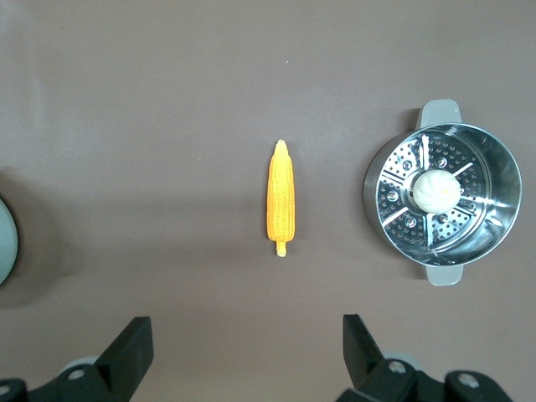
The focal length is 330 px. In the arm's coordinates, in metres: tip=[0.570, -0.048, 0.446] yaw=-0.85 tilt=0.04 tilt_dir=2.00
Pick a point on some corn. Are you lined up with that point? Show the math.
Corn: pixel (280, 200)
Spot straight below the gripper: (269, 212)
Offset right in the image ≈ 0.018 m
Offset up in the image ≈ 0.020 m
Image right, in the arm's axes = (cos(yaw), sin(yaw)) = (cos(-0.85), sin(-0.85)) = (0.660, -0.751)
Image up, in the arm's axes = (-sin(yaw), cos(yaw)) = (0.751, 0.660)
Move = offset right · image right + offset up · image up = 0.018 · (0.660, -0.751) + 0.020 · (0.751, 0.660) = (0.027, 0.000) m
Target = tip + move = (0.570, -0.048) + (0.027, 0.000) = (0.597, -0.048) m
Length of the move = √(0.027² + 0.000²) = 0.027 m
Lined up (within 0.02 m)? 0.027 ≥ 0.02, so no
